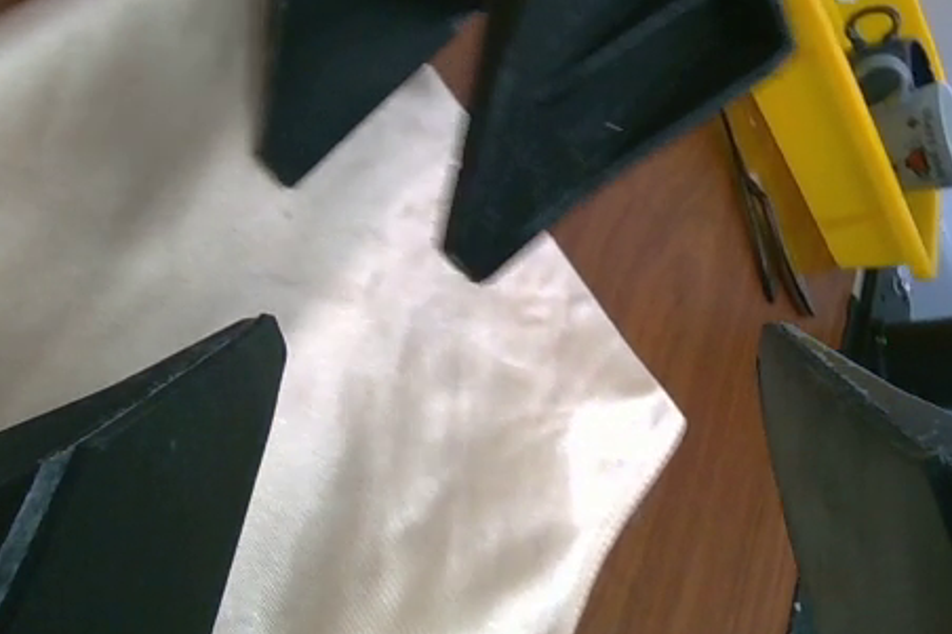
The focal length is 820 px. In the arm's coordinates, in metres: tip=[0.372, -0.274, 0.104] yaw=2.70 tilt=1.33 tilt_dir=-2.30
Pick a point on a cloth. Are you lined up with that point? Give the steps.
Cloth: at (76, 209)
Going straight down, the gripper lands at: (246, 384)
Gap right in the picture ≈ -0.047 m
Gap up in the picture ≈ 0.032 m
Picture right, in the arm's axes = (cos(yaw), sin(yaw)) = (cos(2.70), sin(2.70)) = (-0.904, 0.427)
Picture up, in the arm's axes = (-sin(yaw), cos(yaw)) = (-0.427, -0.904)
Move = gap right * picture right + gap up * picture up = -0.047 * (-0.904, 0.427) + 0.032 * (-0.427, -0.904) = (0.029, -0.049) m
New position = tip + move = (0.372, -0.274) + (0.029, -0.049) = (0.401, -0.323) m
Length of the move = sqrt(0.029^2 + (-0.049)^2) = 0.057 m
Lined up (within 0.02 m)? 0.057 >= 0.02, so no
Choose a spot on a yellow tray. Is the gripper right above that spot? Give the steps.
Yellow tray: at (877, 224)
Going straight down, the gripper lands at: (246, 384)
Gap right in the picture ≈ 0.405 m
Gap up in the picture ≈ 0.140 m
Picture right, in the arm's axes = (cos(yaw), sin(yaw)) = (cos(2.70), sin(2.70)) = (-0.904, 0.427)
Picture up, in the arm's axes = (-sin(yaw), cos(yaw)) = (-0.427, -0.904)
Move = gap right * picture right + gap up * picture up = 0.405 * (-0.904, 0.427) + 0.140 * (-0.427, -0.904) = (-0.426, 0.046) m
New position = tip + move = (0.372, -0.274) + (-0.426, 0.046) = (-0.054, -0.228) m
Length of the move = sqrt((-0.426)^2 + 0.046^2) = 0.428 m
Lined up (within 0.02 m)? 0.428 >= 0.02, so no
